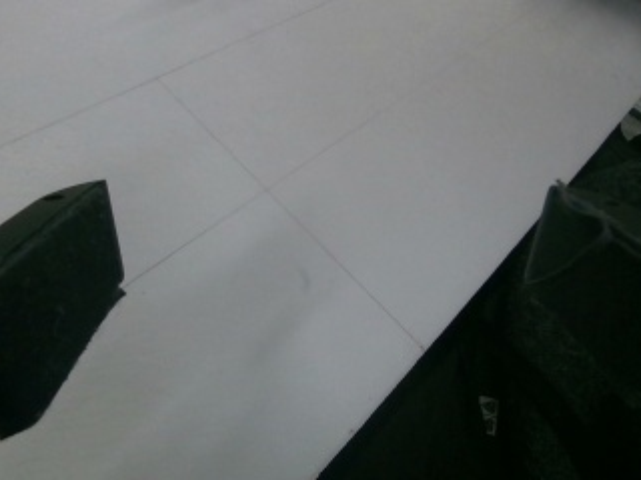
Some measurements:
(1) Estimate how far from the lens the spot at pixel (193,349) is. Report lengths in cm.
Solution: 17.3 cm
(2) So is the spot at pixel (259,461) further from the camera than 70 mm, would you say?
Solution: yes
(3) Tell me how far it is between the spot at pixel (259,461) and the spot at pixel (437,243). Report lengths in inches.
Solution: 5.3 in
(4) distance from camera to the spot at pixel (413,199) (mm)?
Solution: 240 mm
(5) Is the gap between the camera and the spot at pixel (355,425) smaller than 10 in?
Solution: yes
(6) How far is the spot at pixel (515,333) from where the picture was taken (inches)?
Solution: 9.9 in
